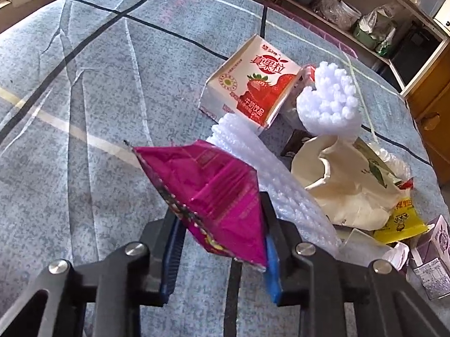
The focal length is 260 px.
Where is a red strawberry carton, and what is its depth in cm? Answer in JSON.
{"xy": [251, 85], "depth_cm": 18.4}
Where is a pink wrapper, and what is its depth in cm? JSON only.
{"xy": [209, 188], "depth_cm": 9.3}
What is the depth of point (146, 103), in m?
0.182
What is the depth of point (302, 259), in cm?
7.0
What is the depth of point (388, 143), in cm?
28.7
